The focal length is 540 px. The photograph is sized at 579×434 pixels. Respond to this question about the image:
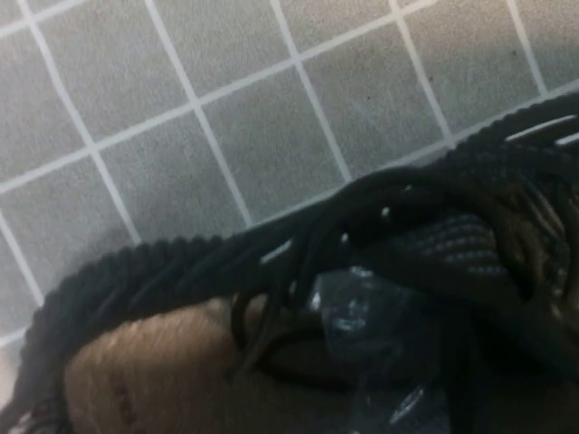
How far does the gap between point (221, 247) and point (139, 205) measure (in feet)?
0.106

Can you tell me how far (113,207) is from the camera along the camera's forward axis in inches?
7.50

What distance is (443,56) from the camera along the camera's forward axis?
0.194 metres

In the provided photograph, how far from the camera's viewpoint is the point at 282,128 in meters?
0.192

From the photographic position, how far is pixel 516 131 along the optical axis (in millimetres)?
194

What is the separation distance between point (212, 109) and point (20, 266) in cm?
8.6

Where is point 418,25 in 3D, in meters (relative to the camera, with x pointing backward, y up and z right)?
(-0.193, 0.070, 0.048)

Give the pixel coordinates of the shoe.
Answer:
(434, 234)

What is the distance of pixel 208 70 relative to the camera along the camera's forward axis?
7.45 inches

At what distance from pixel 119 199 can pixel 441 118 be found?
117mm

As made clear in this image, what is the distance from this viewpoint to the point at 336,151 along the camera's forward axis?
0.636ft

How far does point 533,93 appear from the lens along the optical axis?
0.197 meters

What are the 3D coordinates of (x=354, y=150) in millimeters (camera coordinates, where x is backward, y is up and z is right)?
(-194, 26, 26)

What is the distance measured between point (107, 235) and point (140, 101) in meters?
0.048

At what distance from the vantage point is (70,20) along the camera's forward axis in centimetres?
18.5
